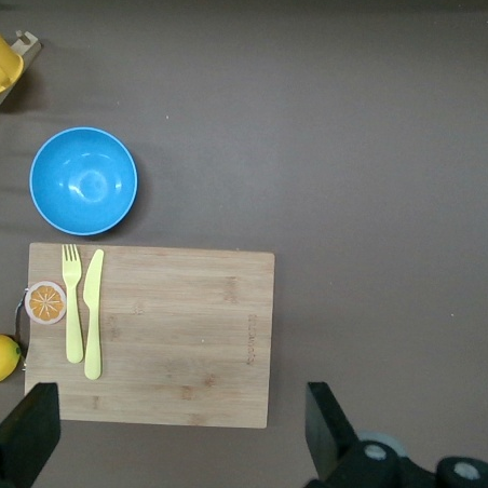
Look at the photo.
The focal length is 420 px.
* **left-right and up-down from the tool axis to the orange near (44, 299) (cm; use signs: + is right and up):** [-21.1, -6.0]
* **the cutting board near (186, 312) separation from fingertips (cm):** 40.0
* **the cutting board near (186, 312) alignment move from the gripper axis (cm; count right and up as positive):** [-2.2, -7.8]
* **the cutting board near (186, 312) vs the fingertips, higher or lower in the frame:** higher
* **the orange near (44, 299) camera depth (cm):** 55.7
